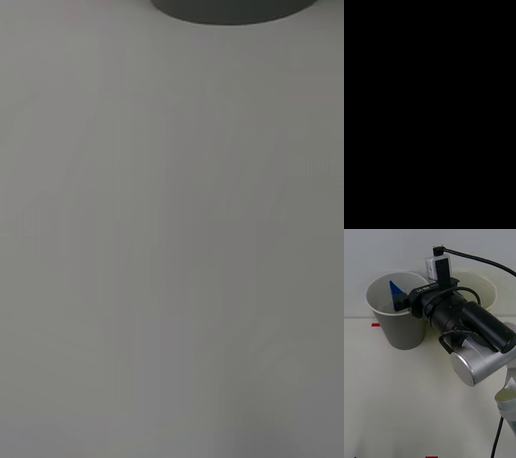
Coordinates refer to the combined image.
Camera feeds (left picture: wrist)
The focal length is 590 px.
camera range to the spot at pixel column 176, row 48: 45.3 cm
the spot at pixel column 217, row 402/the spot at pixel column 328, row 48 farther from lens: the spot at pixel column 328, row 48
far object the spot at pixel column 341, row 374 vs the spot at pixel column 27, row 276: the spot at pixel column 27, row 276
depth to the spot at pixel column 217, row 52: 44.0 cm
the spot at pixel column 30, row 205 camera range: 32.2 cm
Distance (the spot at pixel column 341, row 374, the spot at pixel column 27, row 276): 15.0 cm
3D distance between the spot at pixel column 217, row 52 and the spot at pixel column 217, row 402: 29.1 cm
